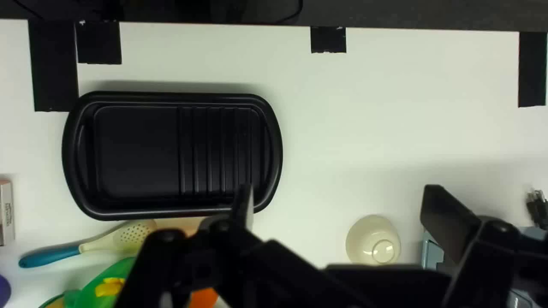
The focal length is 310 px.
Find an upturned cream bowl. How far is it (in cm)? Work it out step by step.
Pixel: (372, 240)
Edges: (345, 241), (399, 238)
Size in the image = sqrt((399 - 345)^2 + (241 - 238)^2) = 54 px
Actual size ≈ 7.7 cm
Distance from the camera = focal length * actual size / size in the image = 310 * 7.7 / 54 = 44.2 cm
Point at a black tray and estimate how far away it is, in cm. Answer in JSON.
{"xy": [278, 149], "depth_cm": 40.3}
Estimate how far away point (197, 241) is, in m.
0.114
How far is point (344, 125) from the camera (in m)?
0.440
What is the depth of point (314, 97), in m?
0.429
